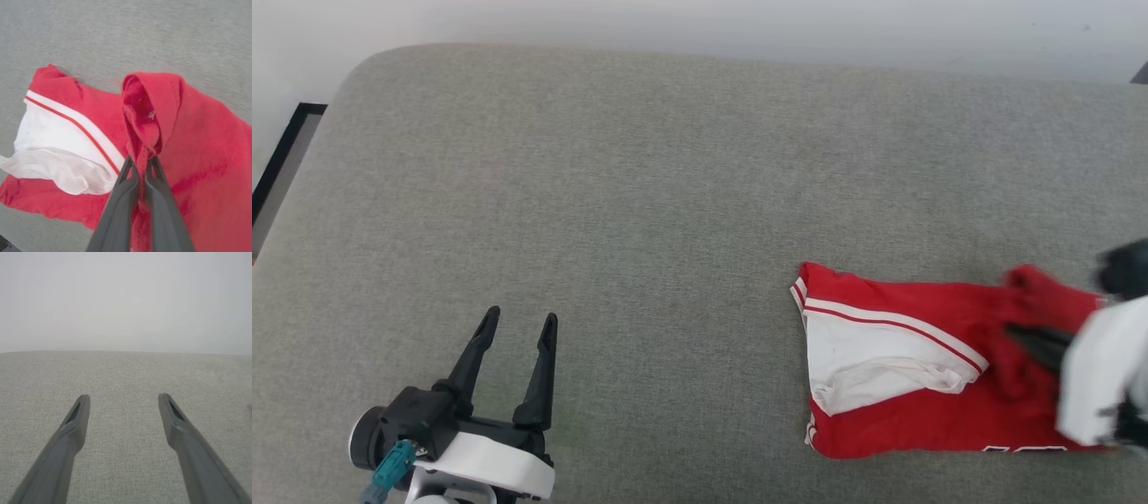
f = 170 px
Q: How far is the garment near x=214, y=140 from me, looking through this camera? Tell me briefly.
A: It's about 15.0 centimetres away.
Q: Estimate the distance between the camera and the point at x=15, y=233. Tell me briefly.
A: I'd estimate 23.4 centimetres.
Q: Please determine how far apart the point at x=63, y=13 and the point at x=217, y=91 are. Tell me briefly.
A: Roughly 24.2 centimetres.
